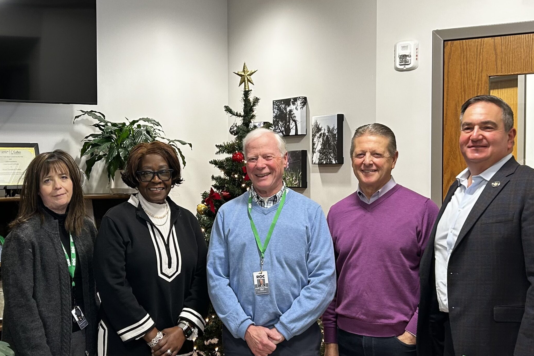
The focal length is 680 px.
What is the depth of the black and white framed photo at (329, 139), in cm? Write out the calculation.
Edge pixels: (327, 115), (327, 164)
Actual size ≈ 28.1 cm
Size in pixels = 164 − 115 = 49 px
Distance = focal length × actual size / size in pixels = 680 × 28.1 / 49 = 390.0 cm
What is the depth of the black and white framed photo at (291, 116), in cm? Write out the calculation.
Edge pixels: (290, 97), (290, 136)
Actual size ≈ 23.1 cm
Size in pixels = 136 − 97 = 39 px
Distance = focal length × actual size / size in pixels = 680 × 23.1 / 39 = 402.8 cm
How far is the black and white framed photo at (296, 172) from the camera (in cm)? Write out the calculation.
Edge pixels: (294, 150), (295, 189)
Actual size ≈ 23.2 cm
Size in pixels = √((295 − 294)² + (189 − 150)²) = 39 px
Distance = focal length × actual size / size in pixels = 680 × 23.2 / 39 = 404.5 cm
